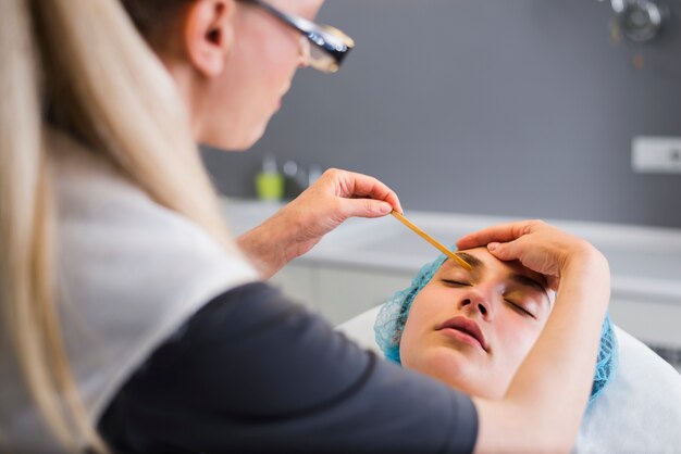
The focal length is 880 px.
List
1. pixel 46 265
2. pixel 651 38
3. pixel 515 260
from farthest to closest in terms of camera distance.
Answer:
pixel 651 38 > pixel 515 260 > pixel 46 265

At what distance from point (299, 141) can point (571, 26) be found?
1087 millimetres

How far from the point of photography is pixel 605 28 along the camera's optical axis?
254cm

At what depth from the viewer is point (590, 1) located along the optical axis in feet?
8.32

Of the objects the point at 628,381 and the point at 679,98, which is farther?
the point at 679,98

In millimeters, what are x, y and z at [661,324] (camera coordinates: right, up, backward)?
(807, -244, -2197)

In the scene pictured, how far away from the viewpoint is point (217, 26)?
0.84 metres

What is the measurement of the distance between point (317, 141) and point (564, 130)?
920 millimetres

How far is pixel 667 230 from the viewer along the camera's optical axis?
8.57ft

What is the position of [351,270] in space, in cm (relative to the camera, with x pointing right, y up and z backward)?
(3, -13, -261)

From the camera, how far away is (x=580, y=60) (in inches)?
102

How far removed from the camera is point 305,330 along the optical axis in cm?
77

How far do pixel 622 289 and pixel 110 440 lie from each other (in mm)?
1670

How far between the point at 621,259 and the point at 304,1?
72.6 inches

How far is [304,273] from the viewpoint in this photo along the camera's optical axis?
2.75 meters

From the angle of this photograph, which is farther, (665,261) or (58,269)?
(665,261)

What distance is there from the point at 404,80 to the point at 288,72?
2.03 metres

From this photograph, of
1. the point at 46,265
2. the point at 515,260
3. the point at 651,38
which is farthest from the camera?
the point at 651,38

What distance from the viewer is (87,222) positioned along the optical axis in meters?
0.74

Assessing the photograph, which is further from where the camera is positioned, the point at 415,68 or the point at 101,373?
the point at 415,68

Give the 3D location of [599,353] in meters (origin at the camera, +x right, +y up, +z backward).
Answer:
(0.44, -0.21, -1.47)

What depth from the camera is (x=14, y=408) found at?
74 centimetres

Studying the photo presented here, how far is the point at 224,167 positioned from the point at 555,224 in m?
1.36
